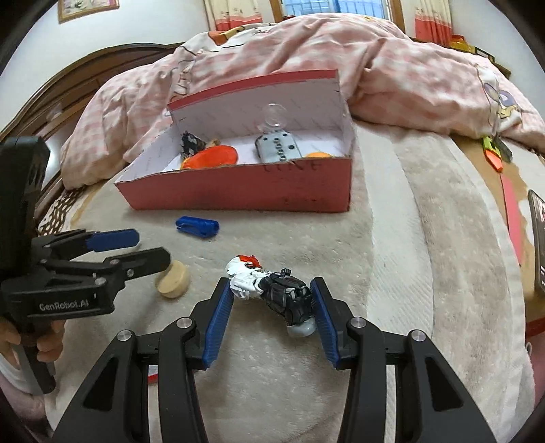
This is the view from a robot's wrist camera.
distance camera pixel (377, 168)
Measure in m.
About 0.20 meters.
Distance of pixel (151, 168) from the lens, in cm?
About 27 centimeters.
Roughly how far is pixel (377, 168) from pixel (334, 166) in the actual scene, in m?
About 0.09 meters.
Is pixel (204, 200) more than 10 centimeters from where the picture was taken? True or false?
True.
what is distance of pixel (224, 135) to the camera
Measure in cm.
About 31 centimeters.
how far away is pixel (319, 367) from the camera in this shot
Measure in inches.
About 4 inches.
